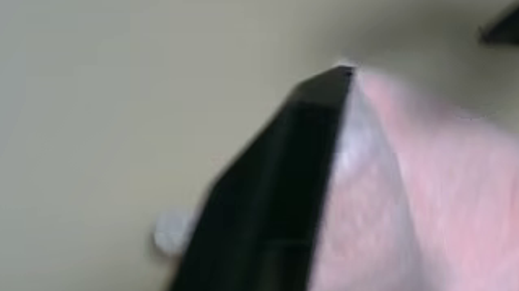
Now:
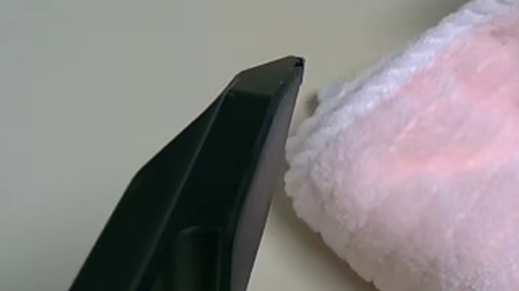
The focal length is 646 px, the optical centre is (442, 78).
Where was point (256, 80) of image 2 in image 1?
on the gripper
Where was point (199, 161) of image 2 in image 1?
on the gripper
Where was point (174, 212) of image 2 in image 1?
on the gripper
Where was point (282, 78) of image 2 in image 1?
on the gripper
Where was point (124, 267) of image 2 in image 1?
on the gripper
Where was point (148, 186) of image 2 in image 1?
on the gripper
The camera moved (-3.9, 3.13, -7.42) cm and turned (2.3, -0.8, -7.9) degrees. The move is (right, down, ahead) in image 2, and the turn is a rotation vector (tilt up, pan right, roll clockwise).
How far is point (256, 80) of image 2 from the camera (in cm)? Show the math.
In image 1: it moves with the camera, so can't triangulate
Estimated depth ≈ 10.9 cm
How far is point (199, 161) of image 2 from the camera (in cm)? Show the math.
In image 1: it moves with the camera, so can't triangulate
Estimated depth ≈ 8.6 cm
